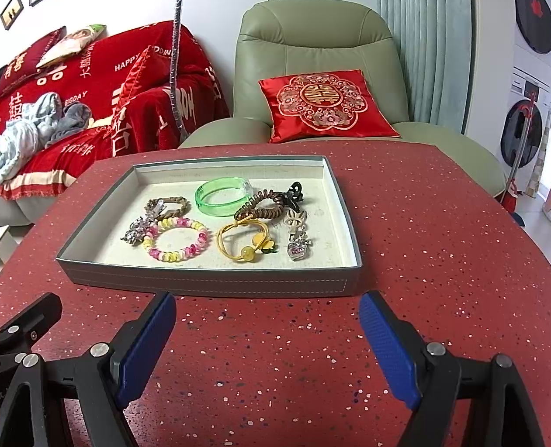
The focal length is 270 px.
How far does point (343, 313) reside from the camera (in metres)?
0.205

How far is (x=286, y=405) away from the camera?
147 millimetres

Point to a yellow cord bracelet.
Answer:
[245, 241]

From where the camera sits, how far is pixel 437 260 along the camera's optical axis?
24.4 centimetres

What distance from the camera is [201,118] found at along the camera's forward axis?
1159 mm

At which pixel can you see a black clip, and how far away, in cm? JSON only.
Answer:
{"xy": [293, 192], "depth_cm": 31.5}

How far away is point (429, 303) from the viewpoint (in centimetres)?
20.4

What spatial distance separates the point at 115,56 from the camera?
1107 mm

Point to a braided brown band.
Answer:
[169,207]

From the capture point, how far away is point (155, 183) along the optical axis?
1.257 feet

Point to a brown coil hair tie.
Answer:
(258, 207)

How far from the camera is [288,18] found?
932 mm

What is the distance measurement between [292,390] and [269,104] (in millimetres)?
928

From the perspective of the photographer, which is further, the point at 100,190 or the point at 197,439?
the point at 100,190

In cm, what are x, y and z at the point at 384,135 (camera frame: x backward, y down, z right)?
(-76.5, -27.7, 34.5)

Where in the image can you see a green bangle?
[223, 197]

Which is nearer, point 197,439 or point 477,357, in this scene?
point 197,439

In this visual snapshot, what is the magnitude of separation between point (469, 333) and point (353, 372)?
0.113 meters

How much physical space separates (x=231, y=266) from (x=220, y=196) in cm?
12.7

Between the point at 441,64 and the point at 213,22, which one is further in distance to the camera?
the point at 213,22

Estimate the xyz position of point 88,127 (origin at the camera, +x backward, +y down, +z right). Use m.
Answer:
(-1.126, -0.520, -1.000)

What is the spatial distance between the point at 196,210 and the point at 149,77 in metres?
0.859
